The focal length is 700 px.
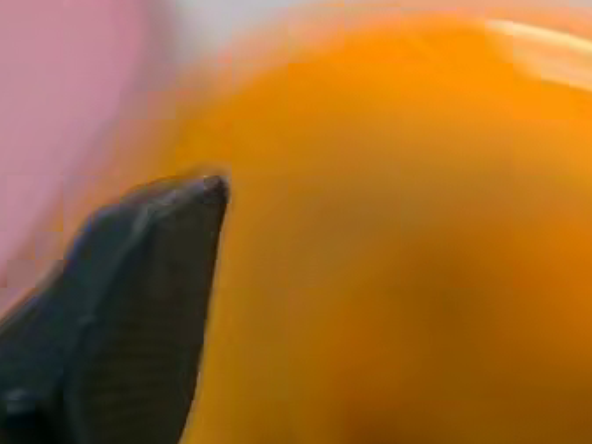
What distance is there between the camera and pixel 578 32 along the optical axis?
20.1 centimetres

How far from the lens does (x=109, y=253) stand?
7.2 cm

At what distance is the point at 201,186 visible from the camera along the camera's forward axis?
9.6 cm

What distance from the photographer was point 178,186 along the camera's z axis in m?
0.093
